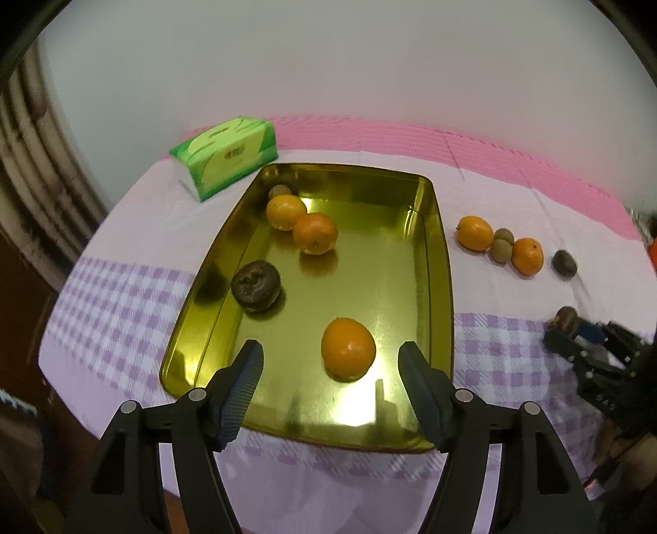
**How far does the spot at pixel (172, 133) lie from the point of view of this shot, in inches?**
19.1 in

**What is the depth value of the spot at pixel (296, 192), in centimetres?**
27.1 cm

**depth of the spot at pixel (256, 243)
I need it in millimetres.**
240 mm

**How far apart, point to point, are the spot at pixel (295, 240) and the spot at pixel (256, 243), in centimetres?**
4.9 cm

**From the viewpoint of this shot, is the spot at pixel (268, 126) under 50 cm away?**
yes

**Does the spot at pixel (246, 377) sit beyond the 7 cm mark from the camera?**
yes

